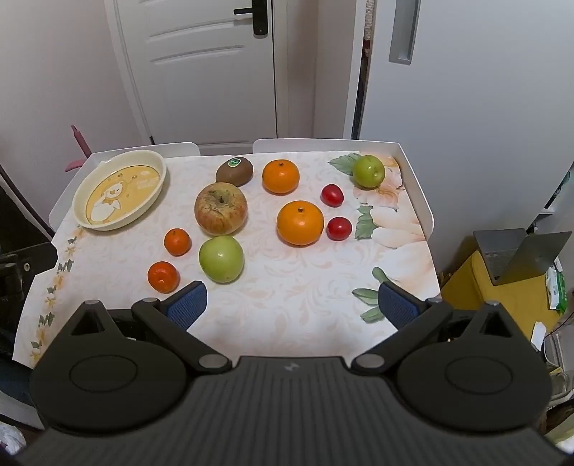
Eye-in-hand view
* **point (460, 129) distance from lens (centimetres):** 49.5
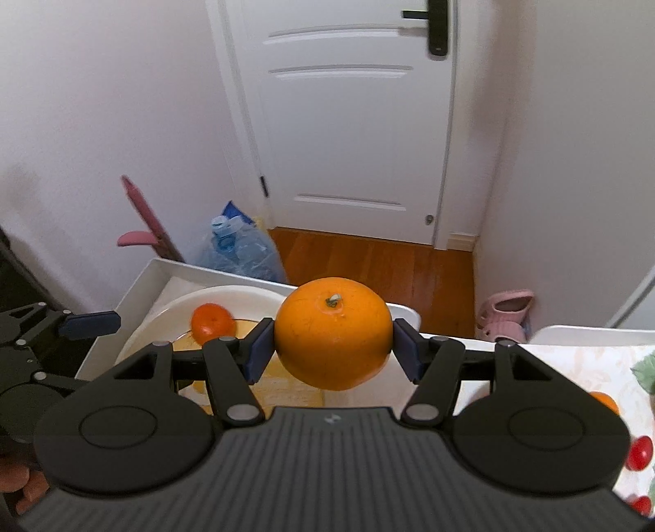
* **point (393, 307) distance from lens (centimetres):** 22.5
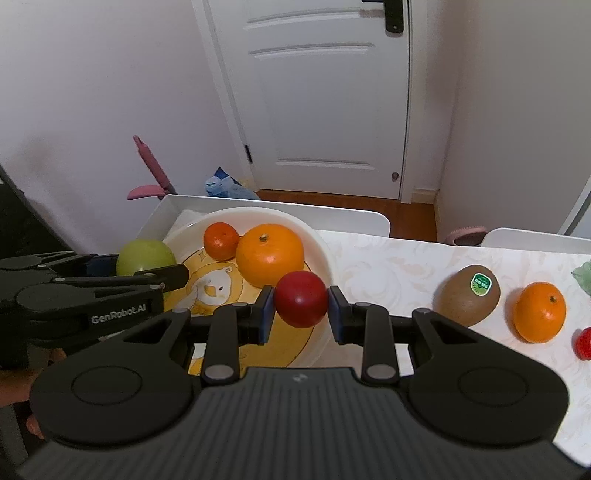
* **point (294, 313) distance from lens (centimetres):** 13.0
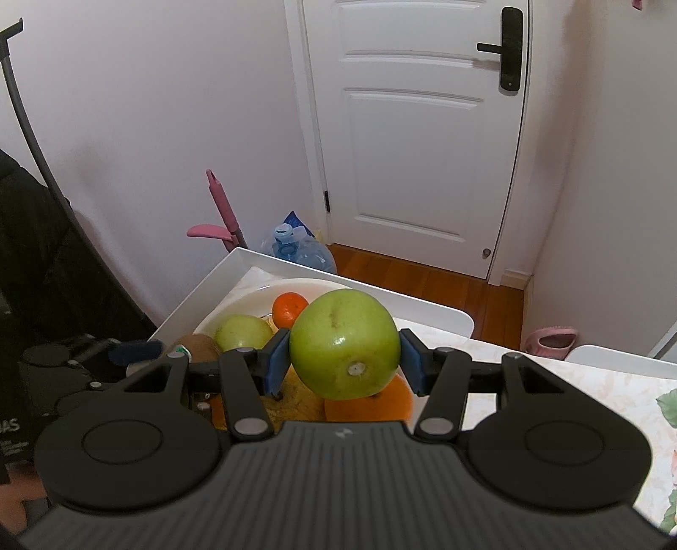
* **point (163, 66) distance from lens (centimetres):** 56.2
